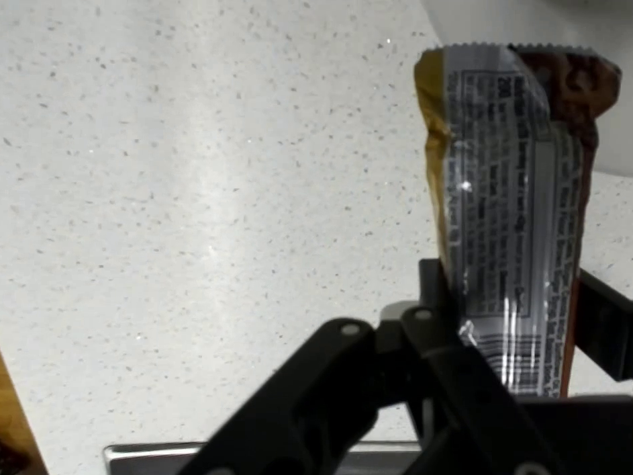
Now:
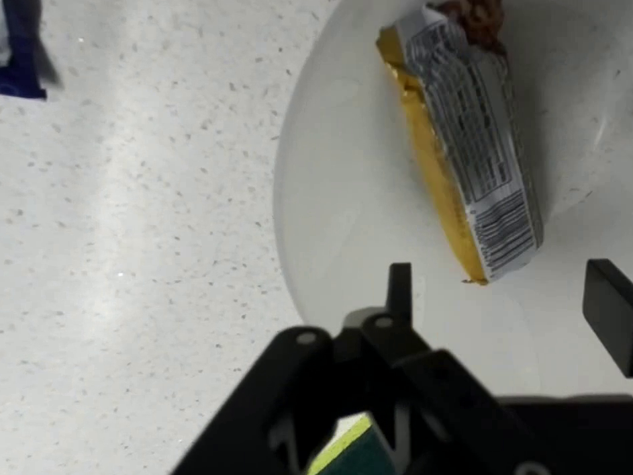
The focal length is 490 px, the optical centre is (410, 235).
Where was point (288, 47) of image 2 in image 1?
out of view
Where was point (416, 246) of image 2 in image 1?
hidden
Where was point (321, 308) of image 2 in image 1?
hidden
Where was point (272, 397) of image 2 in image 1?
on the gripper
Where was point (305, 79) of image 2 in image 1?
out of view
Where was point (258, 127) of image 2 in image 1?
out of view
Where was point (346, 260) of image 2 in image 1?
hidden
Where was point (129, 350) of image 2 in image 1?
[269, 225]
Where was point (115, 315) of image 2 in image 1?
[251, 188]
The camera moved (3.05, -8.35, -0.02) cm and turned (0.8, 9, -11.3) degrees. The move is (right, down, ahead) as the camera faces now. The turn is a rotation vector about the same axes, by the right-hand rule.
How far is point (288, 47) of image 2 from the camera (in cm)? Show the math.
In image 1: out of view, so can't triangulate
Depth ≈ 19.4 cm
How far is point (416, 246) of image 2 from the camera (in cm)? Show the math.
In image 1: hidden, so can't triangulate
Depth ≈ 25.0 cm
